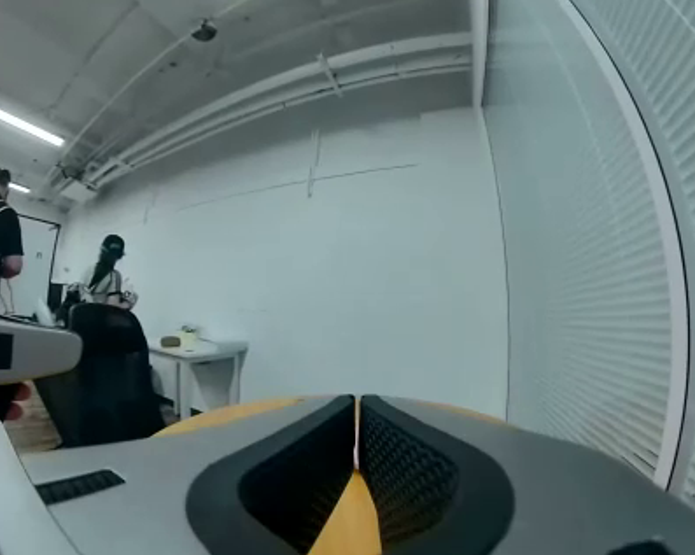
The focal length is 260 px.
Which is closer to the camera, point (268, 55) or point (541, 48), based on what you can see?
point (541, 48)

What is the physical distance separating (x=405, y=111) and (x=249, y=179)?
1.585 meters

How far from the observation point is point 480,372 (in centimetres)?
141.3

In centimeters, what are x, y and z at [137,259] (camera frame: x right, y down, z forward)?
(-264.5, -19.1, 284.4)

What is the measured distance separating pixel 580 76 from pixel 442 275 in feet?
4.327

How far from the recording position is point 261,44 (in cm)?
184.9

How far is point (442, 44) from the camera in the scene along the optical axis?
1319mm

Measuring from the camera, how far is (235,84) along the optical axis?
2292 mm

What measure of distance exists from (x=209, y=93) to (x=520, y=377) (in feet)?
12.158

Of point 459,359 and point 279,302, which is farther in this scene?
point 279,302

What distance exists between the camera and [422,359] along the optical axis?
1.565 m

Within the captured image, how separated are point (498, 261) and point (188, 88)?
345.9 cm

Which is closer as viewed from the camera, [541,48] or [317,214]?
[541,48]

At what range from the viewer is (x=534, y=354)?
0.874m

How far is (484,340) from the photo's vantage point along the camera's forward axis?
143.6cm

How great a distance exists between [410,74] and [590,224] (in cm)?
180.7

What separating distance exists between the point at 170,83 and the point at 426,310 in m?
3.571

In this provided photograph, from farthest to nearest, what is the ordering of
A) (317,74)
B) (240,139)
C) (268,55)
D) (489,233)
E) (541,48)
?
(240,139), (268,55), (317,74), (489,233), (541,48)

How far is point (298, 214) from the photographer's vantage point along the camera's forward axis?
2.103m

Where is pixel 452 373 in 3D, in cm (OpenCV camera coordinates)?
(63.0, 59.2, 148.3)

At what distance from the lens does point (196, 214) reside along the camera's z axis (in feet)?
8.455

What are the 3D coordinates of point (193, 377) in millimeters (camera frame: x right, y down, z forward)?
(-1391, 906, 2143)

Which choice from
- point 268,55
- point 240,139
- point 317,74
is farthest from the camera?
point 240,139
